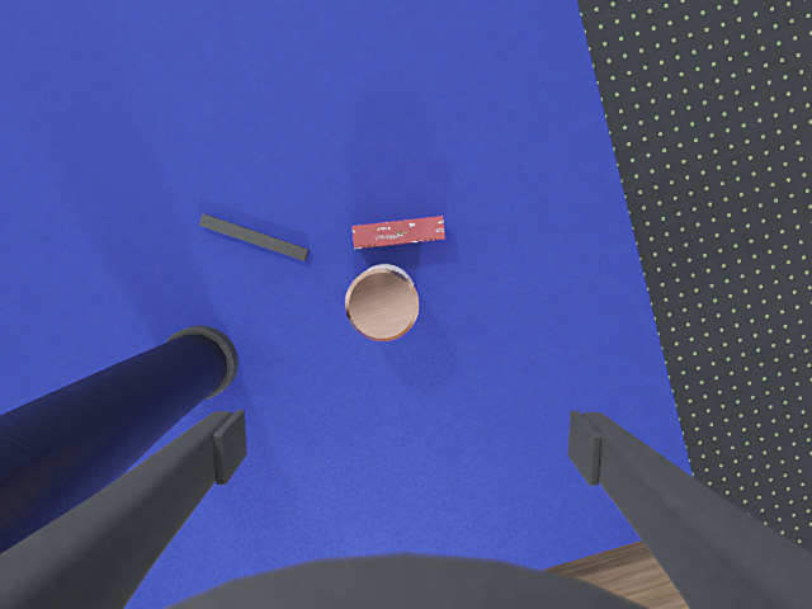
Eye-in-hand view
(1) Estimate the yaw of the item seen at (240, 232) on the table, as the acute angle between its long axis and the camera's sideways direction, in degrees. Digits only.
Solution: 19
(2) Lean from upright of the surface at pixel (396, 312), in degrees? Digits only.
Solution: 90
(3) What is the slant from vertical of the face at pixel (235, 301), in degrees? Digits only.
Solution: 90
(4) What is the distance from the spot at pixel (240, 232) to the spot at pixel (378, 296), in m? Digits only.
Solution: 0.204
